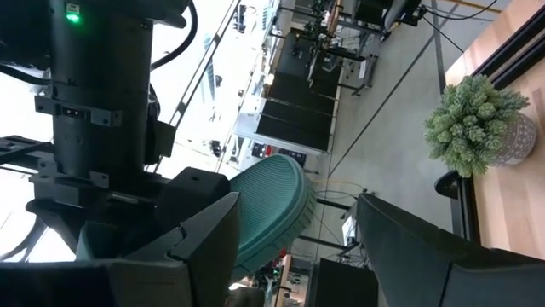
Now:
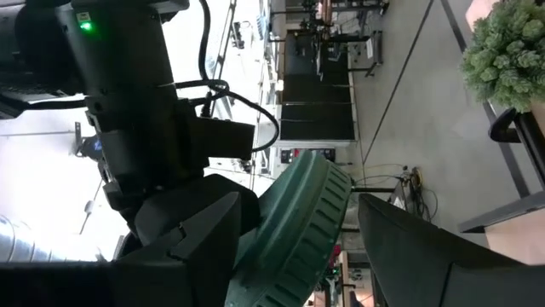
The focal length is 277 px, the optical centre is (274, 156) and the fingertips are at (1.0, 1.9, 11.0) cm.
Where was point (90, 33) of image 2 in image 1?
[75, 26]
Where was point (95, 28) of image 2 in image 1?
[82, 23]
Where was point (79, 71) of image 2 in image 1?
[54, 54]
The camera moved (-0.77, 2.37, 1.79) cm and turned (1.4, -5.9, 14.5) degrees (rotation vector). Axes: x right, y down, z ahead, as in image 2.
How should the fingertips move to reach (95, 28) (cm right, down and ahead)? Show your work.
In image 1: (82, 23)
Lens distortion: small
With the camera's turn undone = (82, 23) rotated by (-1.4, 5.9, -14.5) degrees = (99, 84)
Shift in y = 84 - 28 = 56 px
Pixels from centre = 84 - 156 = -72 px
Depth = (focal length * move down - pixels from centre * move ahead) / shift = (277 * 2.37 - (-72) * 1.79) / 56 = (656.49 - (-128.88)) / 56 = 785.37 / 56 = 14.0 cm
Right of the camera ~ -9.2 cm
Down from the camera ~ -6.5 cm
From the fingertips = (right, down, depth) - fingertips = (-9.2, -6.5, 14.0) - (1.0, 1.9, 11.0) = (-10.2, -8.4, 3.0) cm
Between the fingers? no
